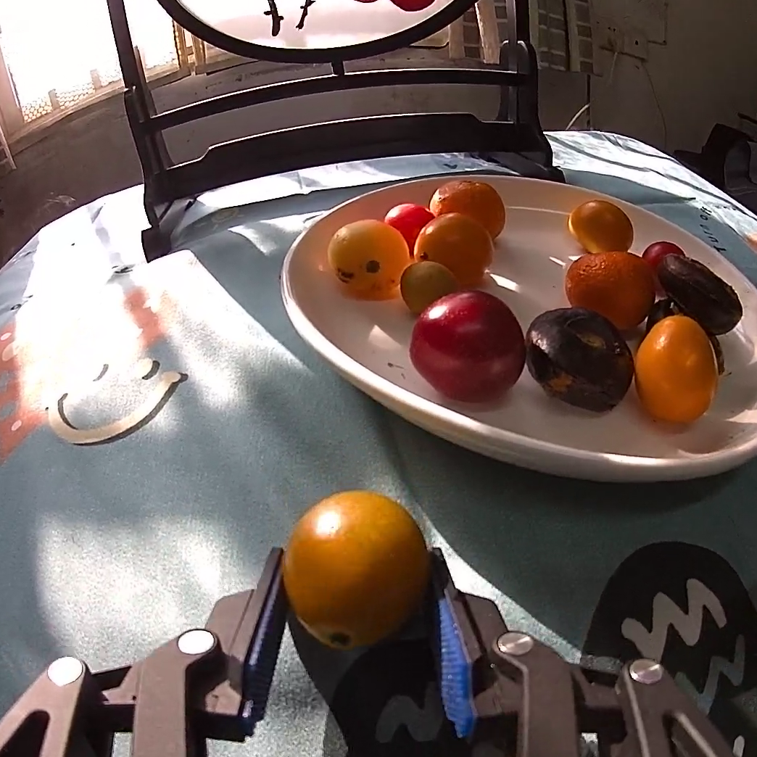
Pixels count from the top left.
Question: For a robot that picked up the red plum, which way would it carry it to reach the teal patterned cloth at 64,508, left or right in the frame?
Answer: left

Question: In the frame, which way do you look from the red plum to find the teal patterned cloth at 64,508: down or up?
Answer: down

Question: in this photo, which way does the orange fruit at 354,566 have to slide to end up at the teal patterned cloth at 64,508: right or left?
Answer: left

Question: is the orange fruit at 354,566 closer to the camera than the red plum or farther? one word please
Answer: closer

Question: Which way, closer to the camera or farther from it, must the teal patterned cloth at 64,508 be carried to arrive at the orange fruit at 354,566?
Answer: closer

